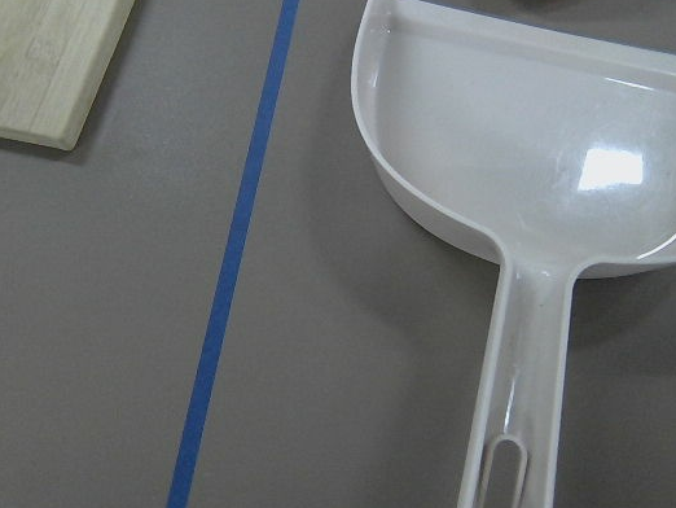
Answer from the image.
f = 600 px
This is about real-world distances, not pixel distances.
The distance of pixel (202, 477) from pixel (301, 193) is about 158 millimeters.
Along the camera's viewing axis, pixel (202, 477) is 306 millimeters out.
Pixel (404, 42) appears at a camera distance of 366 millimeters.
